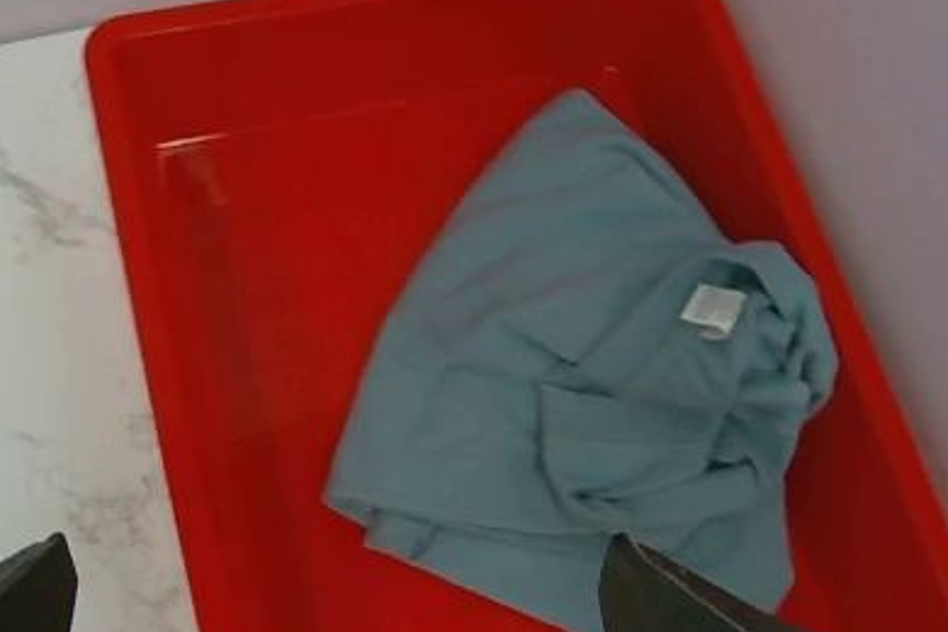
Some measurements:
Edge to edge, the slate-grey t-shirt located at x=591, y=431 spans 18.4cm.
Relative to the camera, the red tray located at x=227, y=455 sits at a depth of 43.4cm.
